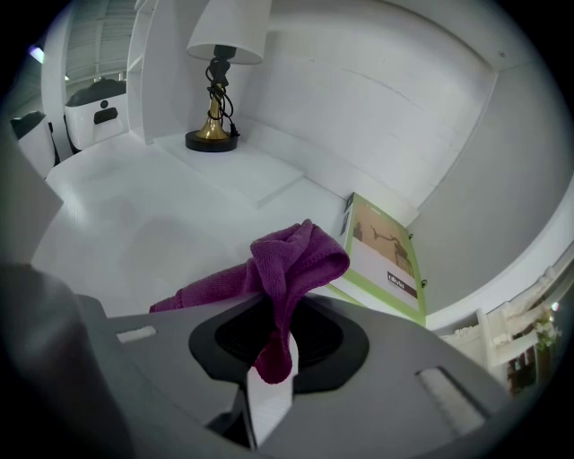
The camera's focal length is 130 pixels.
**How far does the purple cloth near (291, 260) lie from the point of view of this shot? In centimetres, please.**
The camera is 9.8 centimetres from the purple cloth near (291, 260).

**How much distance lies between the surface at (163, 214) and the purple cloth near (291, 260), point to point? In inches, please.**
Estimated: 6.9 inches.

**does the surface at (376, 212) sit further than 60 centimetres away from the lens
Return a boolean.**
false

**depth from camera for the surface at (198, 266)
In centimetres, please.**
Somewhere near 12.0 centimetres.

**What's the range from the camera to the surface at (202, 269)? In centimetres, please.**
It's roughly 12.0 centimetres from the lens.

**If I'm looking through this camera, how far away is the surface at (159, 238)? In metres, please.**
It's about 0.122 metres away.

